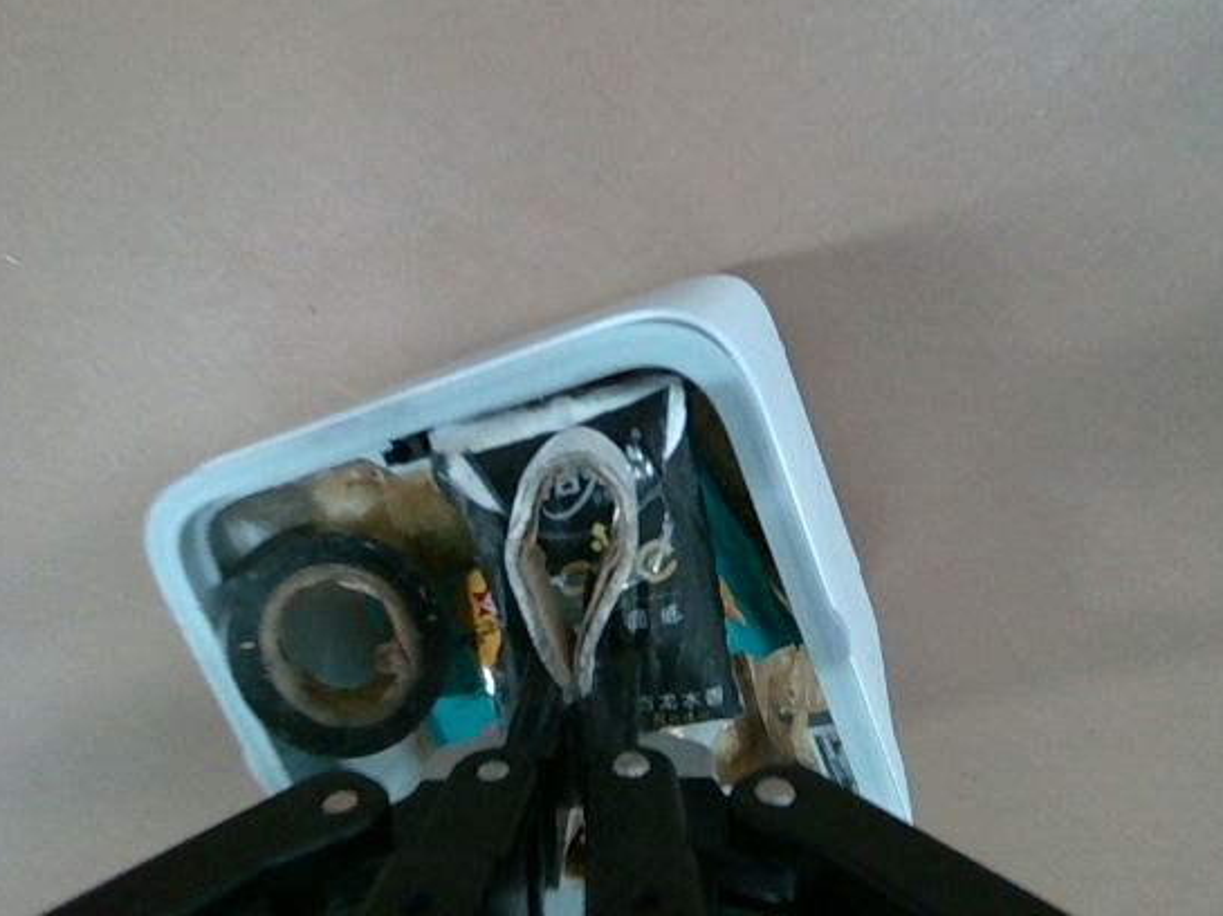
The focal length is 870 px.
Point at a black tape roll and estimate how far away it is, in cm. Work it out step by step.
Position in the image: (337, 645)
Edges: (334, 534), (342, 756)
Apparent span = √((342 - 334)² + (756 - 534)²) = 222 px
Real span ≈ 5.1 cm
Distance from the camera = focal length × real span / apparent span = 870 × 5.1 / 222 = 20.0 cm
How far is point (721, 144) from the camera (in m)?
0.270
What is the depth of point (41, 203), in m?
0.322
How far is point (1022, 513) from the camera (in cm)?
27.7
